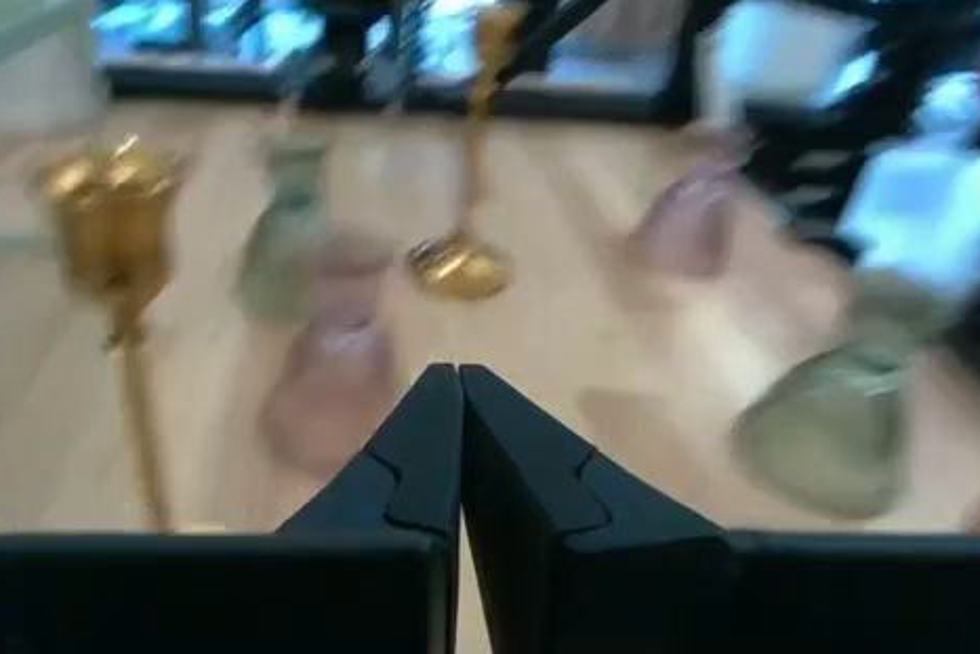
Query: Judging by the image, how wide do you think the pink bell-shaped holder @ 331,404 is?
[A] 91 mm
[B] 24 mm
[C] 47 mm
[D] 12 mm
Result: C
Query: How long do you think the pink bell-shaped holder @ 331,404 is?
[A] 50 mm
[B] 105 mm
Result: B
Query: Of the two, the pink bell-shaped holder @ 331,404 and the gold candle stick holder @ 461,266, which one is farther back?
[A] the gold candle stick holder
[B] the pink bell-shaped holder
Result: A
